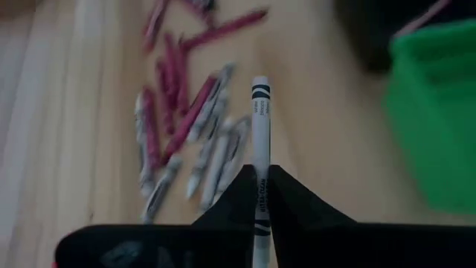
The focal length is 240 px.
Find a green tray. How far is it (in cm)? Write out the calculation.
Position in the image: (440, 63)
Edges: (429, 27), (429, 203)
Size in the image = 203 − 27 = 176 px
Real size ≈ 11.2 cm
Distance from the camera = focal length × real size / size in the image = 240 × 11.2 / 176 = 15.3 cm
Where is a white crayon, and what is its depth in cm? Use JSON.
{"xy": [262, 90], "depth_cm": 10.6}
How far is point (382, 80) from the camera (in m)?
0.200
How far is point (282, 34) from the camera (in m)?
0.234
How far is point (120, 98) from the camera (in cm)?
22.9
